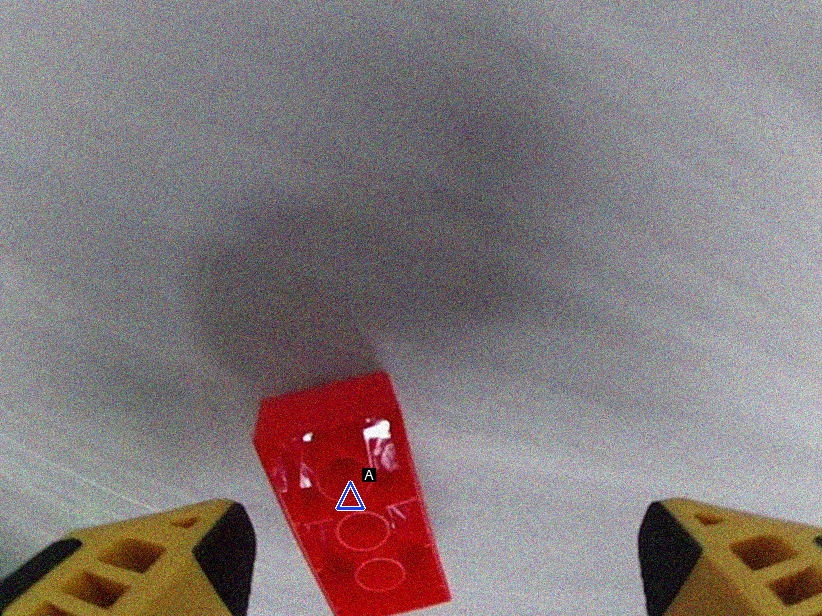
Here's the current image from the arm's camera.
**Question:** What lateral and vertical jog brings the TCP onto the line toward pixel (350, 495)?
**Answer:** left 18 millimetres; up 1 millimetre

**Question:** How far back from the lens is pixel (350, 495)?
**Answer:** 101 millimetres

